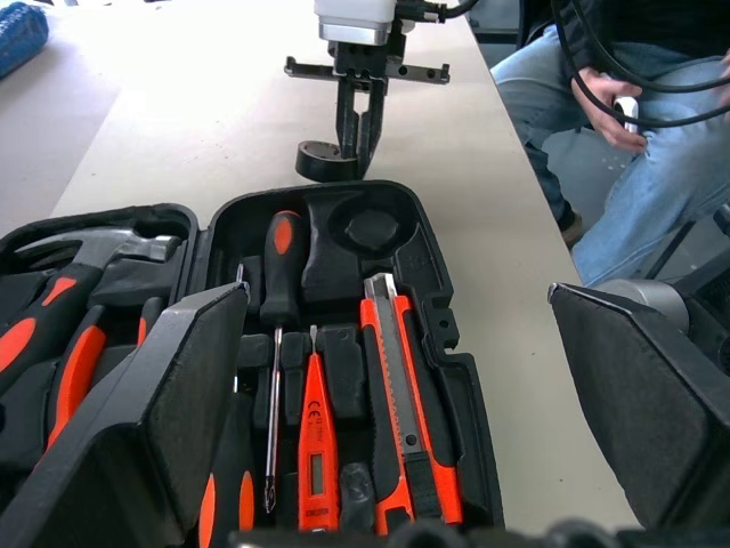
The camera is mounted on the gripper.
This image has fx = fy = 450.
What distance is pixel [157, 363] from the camera at?
[1] 24 centimeters
[2] 10 centimeters
[3] 7 centimeters
[4] 16 centimeters
3
depth check: pixel [149, 316] vs pixel [648, 215], which is farther
[1] pixel [149, 316]
[2] pixel [648, 215]
2
what is distance of pixel [402, 418] to the camera
[1] 36 centimeters
[2] 13 centimeters
[3] 21 centimeters
[4] 8 centimeters
3
Find the distance between pixel [82, 325] and the camera.
[1] 25 centimeters
[2] 75 centimeters
[3] 43 centimeters
1
i need the depth for pixel [258, 361]
[1] 11 centimeters
[2] 23 centimeters
2
Estimate the real-world distance between pixel [648, 215] and pixel [258, 361].
[1] 80 centimeters
[2] 43 centimeters
[3] 23 centimeters
1
At what distance from the camera does pixel [559, 274] appear?
[1] 29 centimeters
[2] 50 centimeters
1
